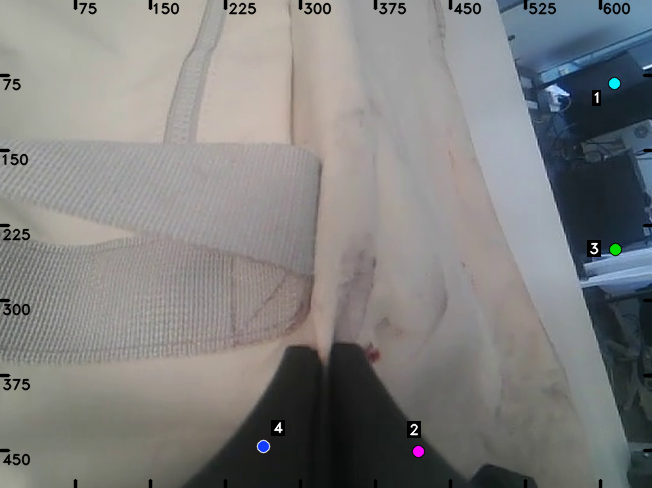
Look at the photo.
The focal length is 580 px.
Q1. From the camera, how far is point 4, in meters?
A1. Approximately 0.08 metres

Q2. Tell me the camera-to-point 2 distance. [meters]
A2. Approximately 0.08 metres

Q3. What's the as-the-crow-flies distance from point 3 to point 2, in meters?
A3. Approximately 2.98 metres

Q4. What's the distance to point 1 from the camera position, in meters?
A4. Approximately 2.65 metres

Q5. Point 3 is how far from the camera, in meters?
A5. Approximately 2.75 metres

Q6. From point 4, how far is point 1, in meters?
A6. Approximately 2.97 metres

